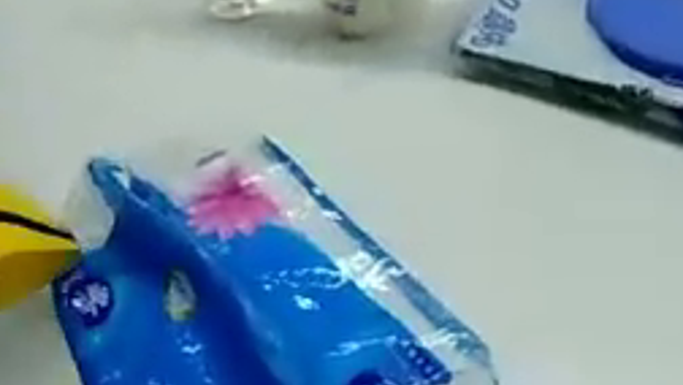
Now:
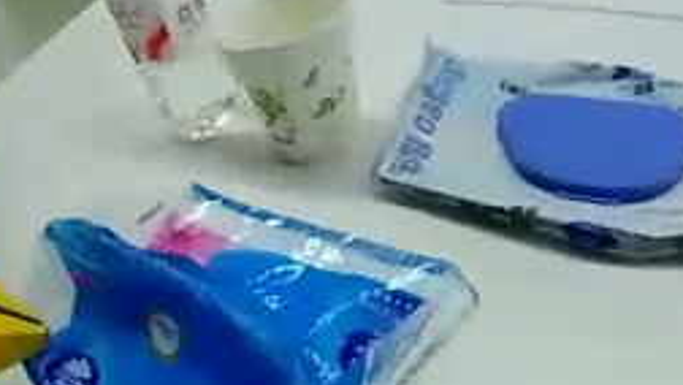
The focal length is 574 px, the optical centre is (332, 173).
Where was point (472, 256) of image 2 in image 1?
[567, 142]
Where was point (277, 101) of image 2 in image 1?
out of view
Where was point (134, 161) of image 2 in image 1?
[156, 44]
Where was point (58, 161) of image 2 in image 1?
[67, 50]
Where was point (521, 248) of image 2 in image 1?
[624, 135]
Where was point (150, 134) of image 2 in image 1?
[178, 13]
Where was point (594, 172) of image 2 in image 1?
out of view
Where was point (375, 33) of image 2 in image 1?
out of view
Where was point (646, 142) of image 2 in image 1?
out of view
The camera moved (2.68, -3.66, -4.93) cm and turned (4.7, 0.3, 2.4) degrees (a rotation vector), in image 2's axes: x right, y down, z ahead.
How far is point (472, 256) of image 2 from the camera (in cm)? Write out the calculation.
In image 1: (567, 142)
Lens distortion: too large to triangulate
Estimated depth: about 25.3 cm
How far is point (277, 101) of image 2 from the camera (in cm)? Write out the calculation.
In image 1: out of view, so can't triangulate
Estimated depth: about 29.7 cm
